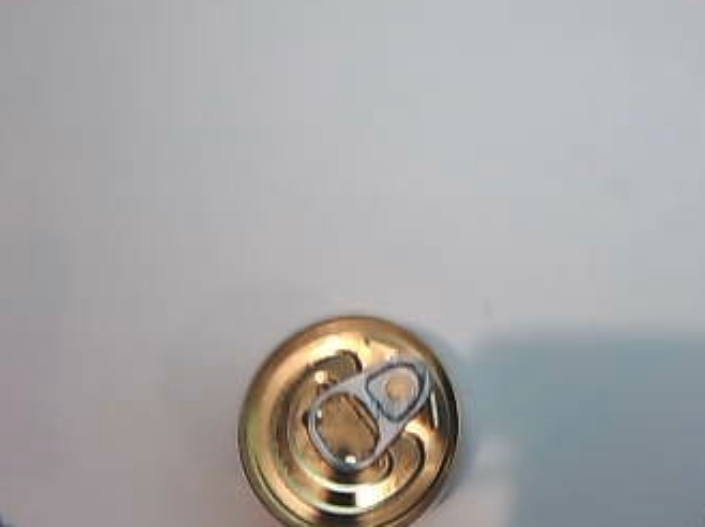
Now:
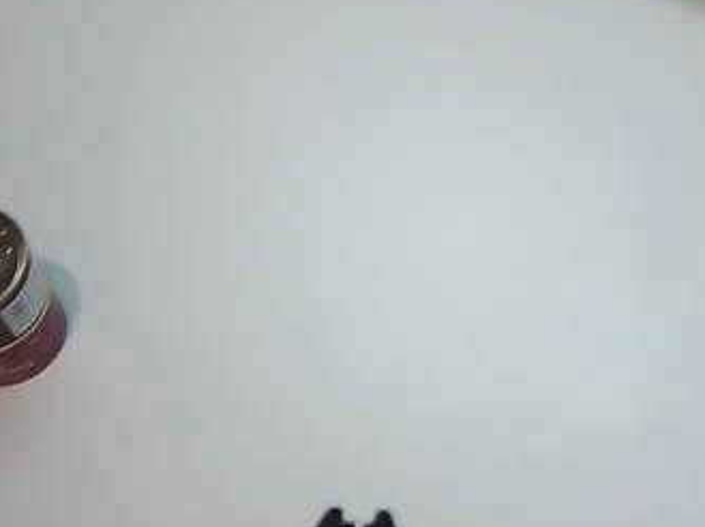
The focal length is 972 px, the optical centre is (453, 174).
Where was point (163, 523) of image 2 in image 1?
out of view
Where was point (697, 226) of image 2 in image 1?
out of view
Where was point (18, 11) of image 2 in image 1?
out of view
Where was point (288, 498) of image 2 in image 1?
[76, 208]
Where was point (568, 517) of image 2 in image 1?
[474, 146]
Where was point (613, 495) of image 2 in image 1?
[534, 105]
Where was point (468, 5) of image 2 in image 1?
out of view
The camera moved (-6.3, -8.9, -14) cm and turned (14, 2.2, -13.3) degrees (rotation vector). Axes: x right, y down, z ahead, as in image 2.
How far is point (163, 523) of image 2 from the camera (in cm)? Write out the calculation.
Match in image 1: out of view, so can't triangulate
Depth ≈ 42.1 cm
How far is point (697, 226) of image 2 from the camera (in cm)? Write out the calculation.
Match in image 1: out of view, so can't triangulate
Depth ≈ 53.1 cm
